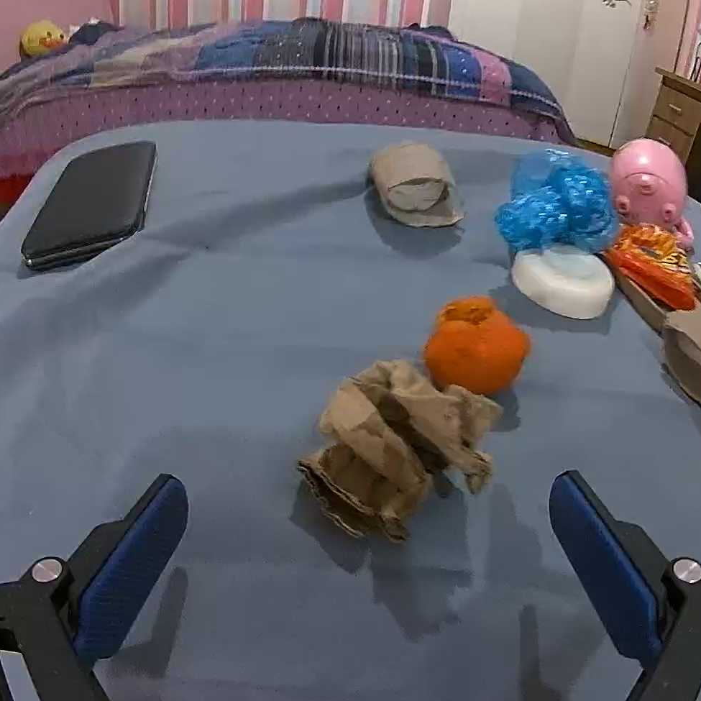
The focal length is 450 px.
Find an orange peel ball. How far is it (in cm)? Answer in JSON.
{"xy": [477, 346], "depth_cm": 16.0}
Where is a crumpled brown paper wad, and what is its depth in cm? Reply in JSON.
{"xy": [399, 446], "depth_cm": 12.0}
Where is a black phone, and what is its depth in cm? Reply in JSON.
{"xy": [93, 203], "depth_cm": 23.3}
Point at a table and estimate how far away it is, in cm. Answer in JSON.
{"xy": [78, 400], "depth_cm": 14.6}
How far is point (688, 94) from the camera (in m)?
1.42
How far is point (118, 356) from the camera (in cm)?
16.4
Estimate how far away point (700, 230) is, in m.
0.35
